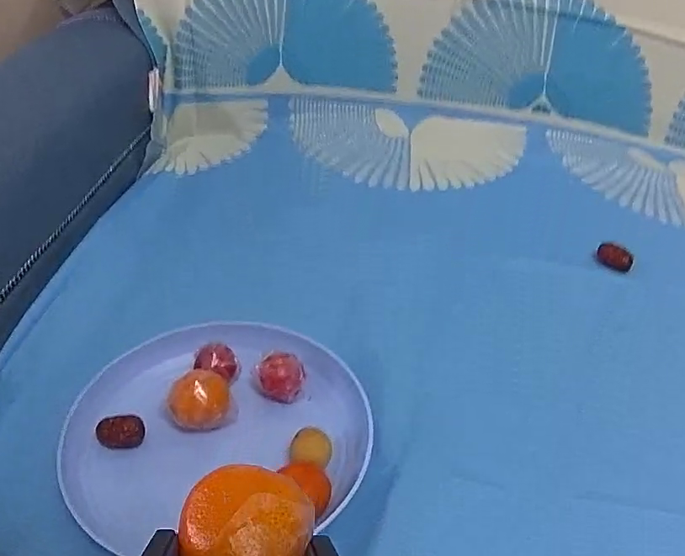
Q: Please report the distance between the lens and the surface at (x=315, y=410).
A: 412 millimetres
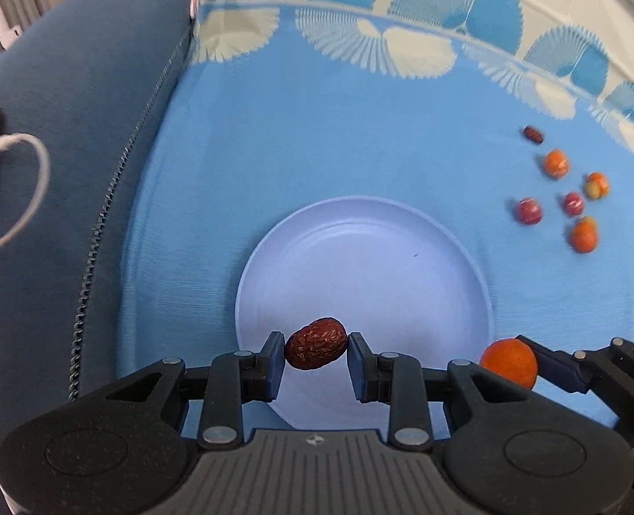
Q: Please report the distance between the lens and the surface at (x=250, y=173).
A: 304 millimetres
